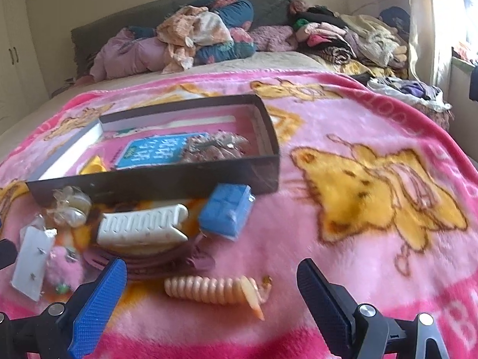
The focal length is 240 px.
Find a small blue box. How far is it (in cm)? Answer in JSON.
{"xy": [225, 213], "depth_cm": 17.7}
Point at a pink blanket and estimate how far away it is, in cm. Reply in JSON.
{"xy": [378, 197], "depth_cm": 17.7}
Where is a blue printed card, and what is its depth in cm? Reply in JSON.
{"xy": [153, 150], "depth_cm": 31.2}
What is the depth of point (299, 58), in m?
1.047
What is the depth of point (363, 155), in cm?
25.5
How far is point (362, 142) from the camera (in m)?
0.275
